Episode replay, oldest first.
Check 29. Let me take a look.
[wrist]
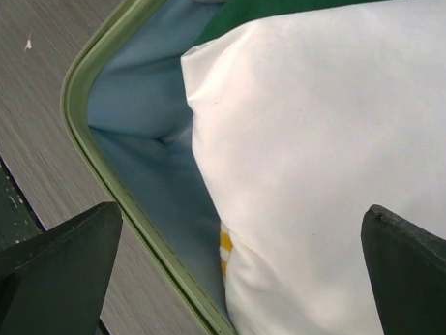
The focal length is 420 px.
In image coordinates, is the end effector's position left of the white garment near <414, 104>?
yes
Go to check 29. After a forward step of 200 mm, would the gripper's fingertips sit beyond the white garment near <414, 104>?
yes
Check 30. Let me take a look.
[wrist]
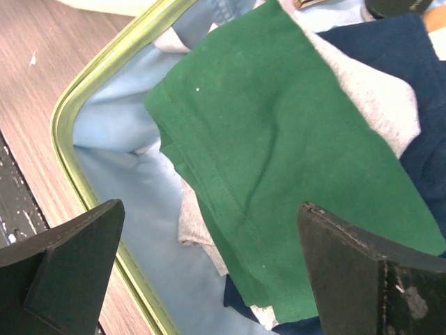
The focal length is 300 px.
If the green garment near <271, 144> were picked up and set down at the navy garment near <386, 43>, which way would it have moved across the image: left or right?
right
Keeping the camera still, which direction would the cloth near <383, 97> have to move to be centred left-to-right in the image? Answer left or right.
left
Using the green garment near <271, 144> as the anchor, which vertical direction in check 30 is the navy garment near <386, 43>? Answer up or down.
up
